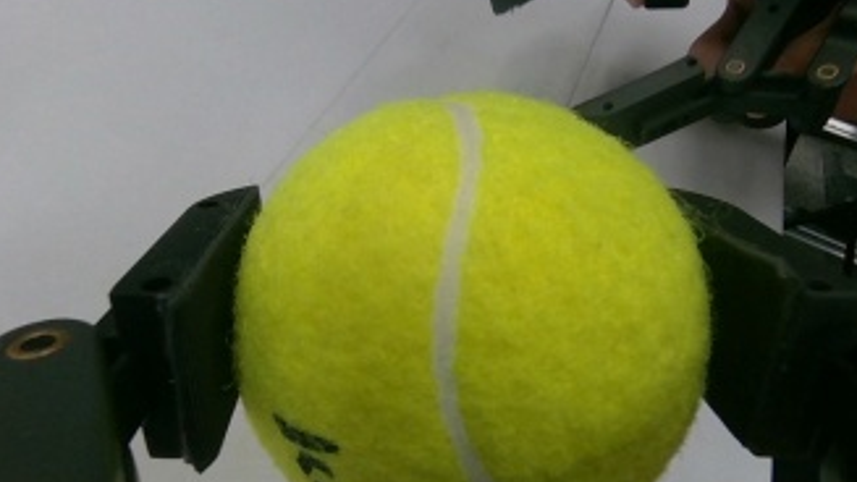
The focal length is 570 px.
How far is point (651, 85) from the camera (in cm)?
17.1
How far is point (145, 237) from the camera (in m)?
0.192
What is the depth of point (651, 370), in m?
0.068
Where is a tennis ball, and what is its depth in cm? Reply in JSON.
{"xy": [470, 323], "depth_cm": 6.4}
